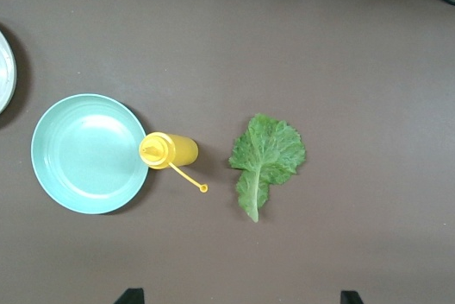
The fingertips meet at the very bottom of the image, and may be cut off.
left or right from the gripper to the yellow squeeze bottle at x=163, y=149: Left.
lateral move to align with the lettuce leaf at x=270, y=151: Right by 1.9 centimetres.
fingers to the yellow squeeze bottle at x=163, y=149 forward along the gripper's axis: 26.6 centimetres.
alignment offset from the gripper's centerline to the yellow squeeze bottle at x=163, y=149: Left by 11.8 centimetres / up by 6.3 centimetres.
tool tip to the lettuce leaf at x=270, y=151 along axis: 39.7 centimetres.
